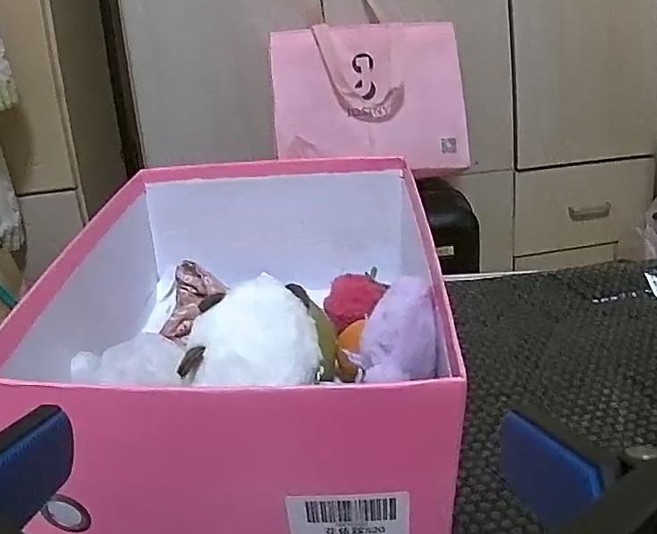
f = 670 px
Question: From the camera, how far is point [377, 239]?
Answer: 50.8 centimetres

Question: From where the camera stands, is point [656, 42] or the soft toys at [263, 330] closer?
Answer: the soft toys at [263, 330]

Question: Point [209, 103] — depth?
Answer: 115.2 centimetres

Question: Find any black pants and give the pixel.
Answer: I can't spot any black pants.

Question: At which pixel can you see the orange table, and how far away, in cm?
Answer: This image doesn't seem to have an orange table in it.

